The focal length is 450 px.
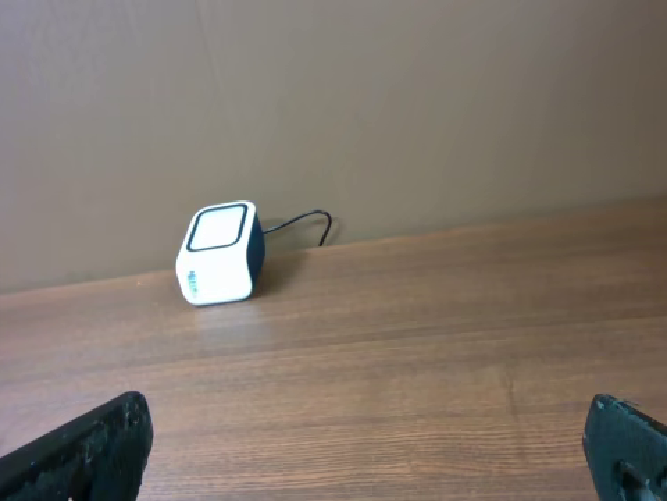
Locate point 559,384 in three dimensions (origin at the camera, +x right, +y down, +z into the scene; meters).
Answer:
(0.169, 0.100, 0.324)

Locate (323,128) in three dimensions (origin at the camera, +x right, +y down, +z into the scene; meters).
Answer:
(-0.013, -0.159, 0.592)

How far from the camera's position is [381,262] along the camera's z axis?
1.850ft

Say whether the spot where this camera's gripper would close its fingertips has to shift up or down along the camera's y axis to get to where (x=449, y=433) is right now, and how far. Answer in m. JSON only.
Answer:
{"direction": "down", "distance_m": 0.093}

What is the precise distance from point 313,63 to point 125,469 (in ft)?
1.78

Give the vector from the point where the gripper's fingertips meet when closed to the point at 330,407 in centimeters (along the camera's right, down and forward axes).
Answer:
(-0.9, 9.0, 26.5)

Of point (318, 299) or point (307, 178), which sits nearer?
point (318, 299)

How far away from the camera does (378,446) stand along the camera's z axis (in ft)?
1.03

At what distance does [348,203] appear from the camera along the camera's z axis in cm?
63.3

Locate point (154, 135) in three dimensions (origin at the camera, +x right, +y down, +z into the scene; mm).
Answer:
(-240, -155, 628)

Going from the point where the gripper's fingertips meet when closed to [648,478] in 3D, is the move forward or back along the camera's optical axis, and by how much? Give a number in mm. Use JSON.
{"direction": "back", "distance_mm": 24}

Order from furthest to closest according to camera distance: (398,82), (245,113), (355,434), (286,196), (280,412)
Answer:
(286,196), (245,113), (398,82), (280,412), (355,434)

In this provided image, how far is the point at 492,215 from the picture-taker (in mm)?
609

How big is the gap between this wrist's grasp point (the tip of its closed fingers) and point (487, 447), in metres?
0.24

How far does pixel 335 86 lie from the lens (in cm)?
56.7

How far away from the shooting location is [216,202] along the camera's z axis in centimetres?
66.0

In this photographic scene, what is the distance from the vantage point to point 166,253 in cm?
70.7

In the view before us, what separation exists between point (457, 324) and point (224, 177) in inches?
15.33

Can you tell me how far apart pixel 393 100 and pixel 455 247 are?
7.86 inches

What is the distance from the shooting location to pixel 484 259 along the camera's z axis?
1.690 ft

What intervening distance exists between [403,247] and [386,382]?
0.25 metres

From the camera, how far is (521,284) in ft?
1.48

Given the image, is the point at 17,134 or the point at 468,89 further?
the point at 17,134

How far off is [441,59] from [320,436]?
44.2 centimetres

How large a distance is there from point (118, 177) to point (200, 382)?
14.64 inches

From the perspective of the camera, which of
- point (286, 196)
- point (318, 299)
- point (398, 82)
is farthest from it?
point (286, 196)
